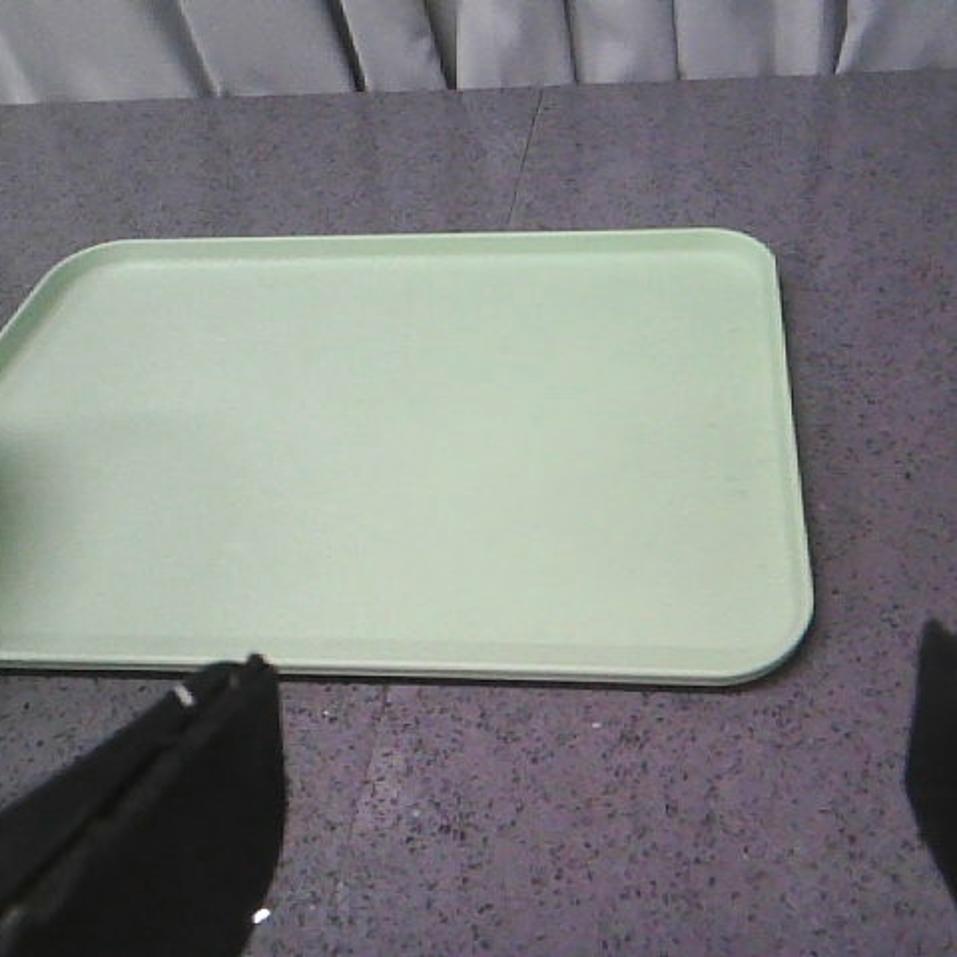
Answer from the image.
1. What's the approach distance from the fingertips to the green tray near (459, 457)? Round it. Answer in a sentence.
Moving straight along its axis, the tool tip reaches the level of the green tray near (459, 457) after 29 centimetres.
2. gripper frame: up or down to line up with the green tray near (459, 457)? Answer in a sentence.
In the gripper frame, the vertical direction toward the green tray near (459, 457) is down.
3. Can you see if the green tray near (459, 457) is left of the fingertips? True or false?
true
